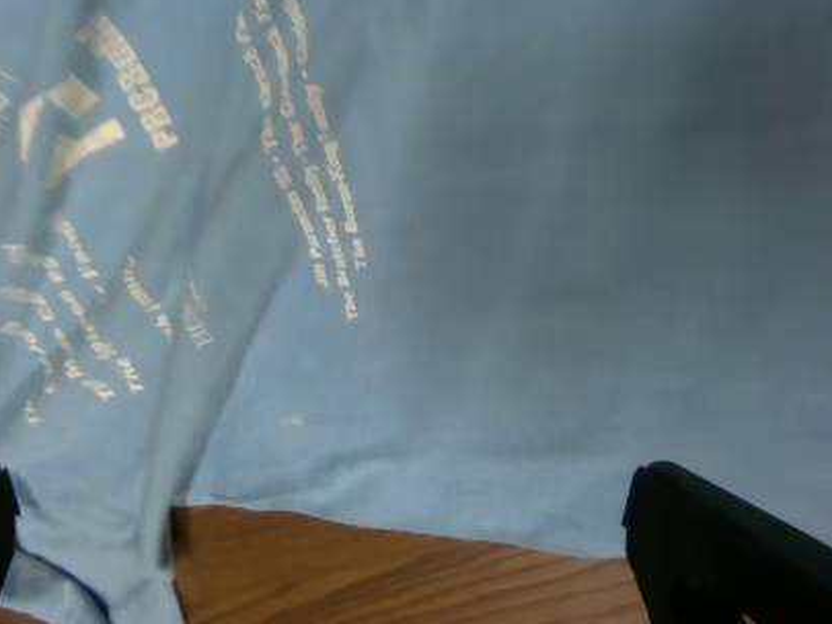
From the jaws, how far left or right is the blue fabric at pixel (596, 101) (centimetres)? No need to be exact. right: 8 centimetres
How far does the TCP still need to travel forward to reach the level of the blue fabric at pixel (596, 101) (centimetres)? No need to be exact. about 12 centimetres
